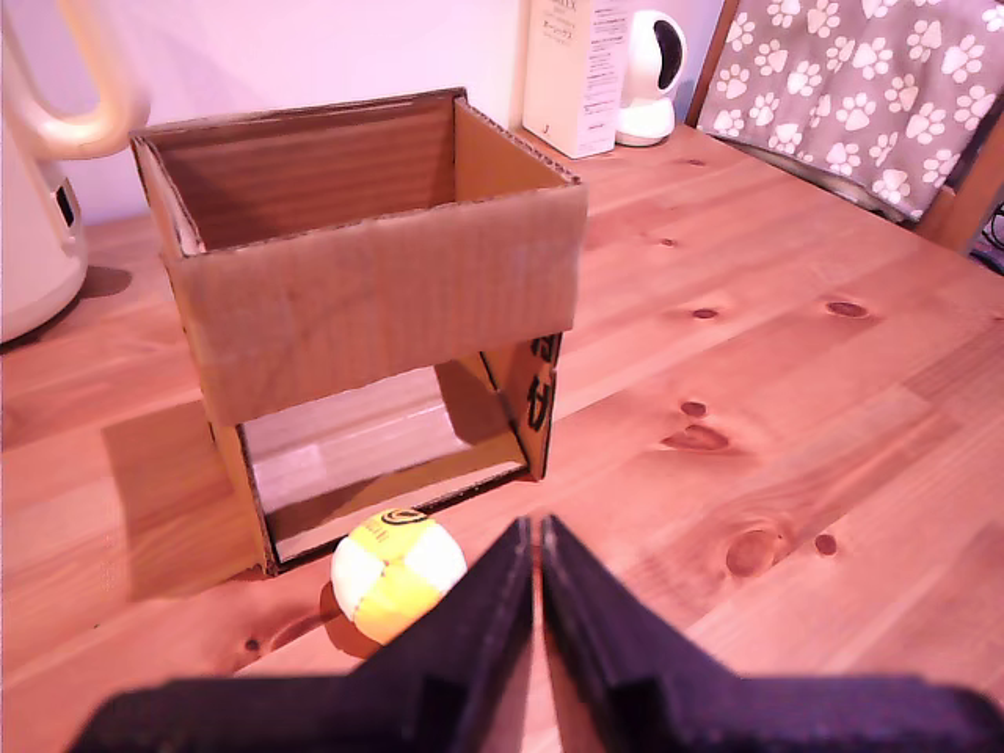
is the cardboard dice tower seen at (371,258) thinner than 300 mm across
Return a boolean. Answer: true
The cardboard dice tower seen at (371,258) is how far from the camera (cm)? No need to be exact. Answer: 25
